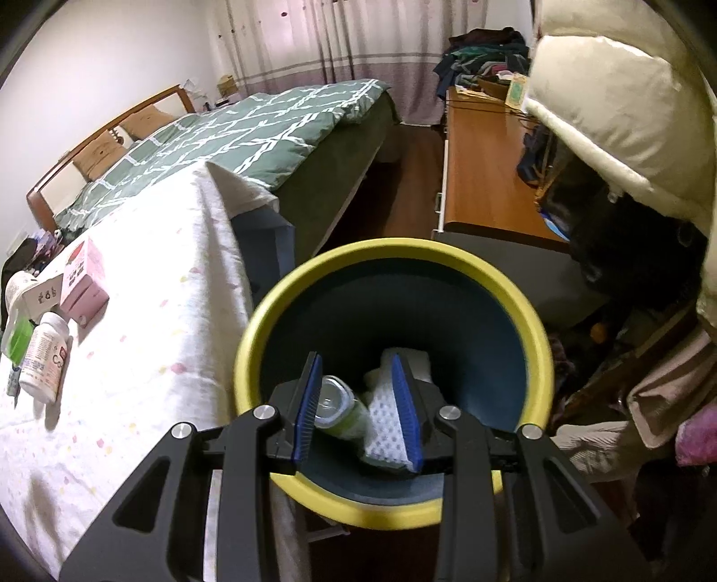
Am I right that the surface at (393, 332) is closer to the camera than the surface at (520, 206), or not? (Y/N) Y
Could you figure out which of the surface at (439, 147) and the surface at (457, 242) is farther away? the surface at (439, 147)
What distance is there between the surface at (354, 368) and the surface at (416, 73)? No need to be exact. 264 centimeters
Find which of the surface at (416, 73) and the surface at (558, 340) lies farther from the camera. the surface at (416, 73)
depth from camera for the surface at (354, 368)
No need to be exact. 34 centimeters
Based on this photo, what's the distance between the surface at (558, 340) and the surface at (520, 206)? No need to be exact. 32 centimeters
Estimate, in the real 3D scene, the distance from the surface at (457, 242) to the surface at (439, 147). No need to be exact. 201 centimeters
